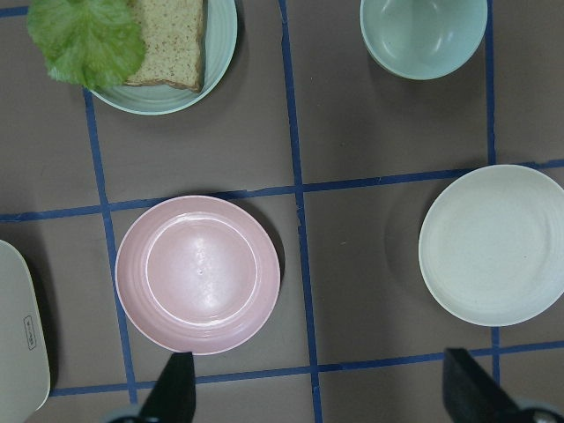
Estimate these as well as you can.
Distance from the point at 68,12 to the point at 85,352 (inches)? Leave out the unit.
16.3
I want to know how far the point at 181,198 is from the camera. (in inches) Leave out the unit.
19.3
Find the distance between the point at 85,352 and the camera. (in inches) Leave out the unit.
21.1
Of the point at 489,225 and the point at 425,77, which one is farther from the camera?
point at 489,225
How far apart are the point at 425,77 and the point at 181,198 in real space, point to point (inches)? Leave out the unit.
12.2
